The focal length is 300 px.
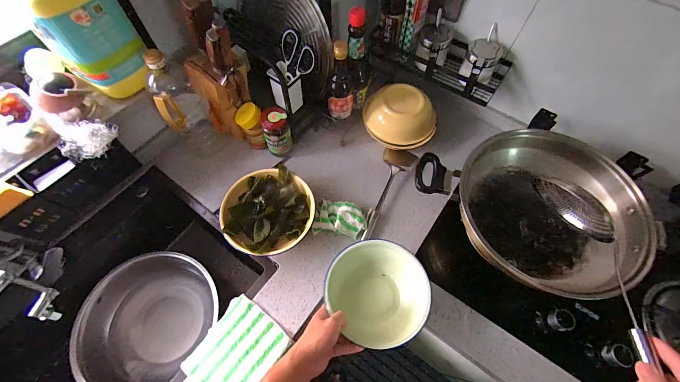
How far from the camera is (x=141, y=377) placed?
741mm

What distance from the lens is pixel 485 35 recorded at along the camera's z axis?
71.7 cm

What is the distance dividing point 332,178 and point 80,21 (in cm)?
56.3

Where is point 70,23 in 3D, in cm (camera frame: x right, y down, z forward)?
(-43.9, -27.3, 49.2)

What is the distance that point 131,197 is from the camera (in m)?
0.75

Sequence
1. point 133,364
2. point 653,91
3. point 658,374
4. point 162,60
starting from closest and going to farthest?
point 658,374
point 162,60
point 653,91
point 133,364

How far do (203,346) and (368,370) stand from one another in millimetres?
835

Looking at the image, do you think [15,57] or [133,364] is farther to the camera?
[133,364]

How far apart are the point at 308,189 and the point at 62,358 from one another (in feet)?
2.35

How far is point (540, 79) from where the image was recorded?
736 mm

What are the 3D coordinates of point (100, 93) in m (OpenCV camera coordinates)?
(-0.504, -0.206, 0.636)

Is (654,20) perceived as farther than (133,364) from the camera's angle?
No

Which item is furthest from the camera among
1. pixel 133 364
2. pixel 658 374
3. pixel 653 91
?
pixel 133 364

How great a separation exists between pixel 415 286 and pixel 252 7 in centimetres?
73.9

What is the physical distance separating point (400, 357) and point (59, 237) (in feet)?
3.99

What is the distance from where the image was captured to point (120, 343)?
0.78m

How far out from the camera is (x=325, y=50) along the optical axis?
686 millimetres

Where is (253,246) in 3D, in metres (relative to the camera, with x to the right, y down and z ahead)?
(-0.186, 0.118, 0.650)

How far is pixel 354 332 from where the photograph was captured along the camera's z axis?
58.9cm

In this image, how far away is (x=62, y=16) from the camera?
1.568 ft

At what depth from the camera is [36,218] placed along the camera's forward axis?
0.57 m

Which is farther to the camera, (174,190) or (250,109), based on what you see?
(174,190)

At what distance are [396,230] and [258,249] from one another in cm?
31.9
